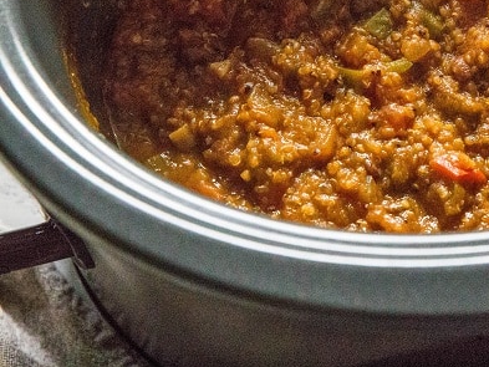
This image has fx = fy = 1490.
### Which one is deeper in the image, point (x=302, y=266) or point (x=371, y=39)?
point (x=371, y=39)

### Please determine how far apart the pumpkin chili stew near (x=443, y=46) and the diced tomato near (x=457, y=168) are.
60 mm

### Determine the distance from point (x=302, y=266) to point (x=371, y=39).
156 mm

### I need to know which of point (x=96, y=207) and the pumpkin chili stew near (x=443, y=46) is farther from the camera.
the pumpkin chili stew near (x=443, y=46)

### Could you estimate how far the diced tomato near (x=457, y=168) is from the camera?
503 mm

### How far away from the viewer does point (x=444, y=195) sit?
500 mm

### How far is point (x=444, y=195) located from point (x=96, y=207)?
128 mm

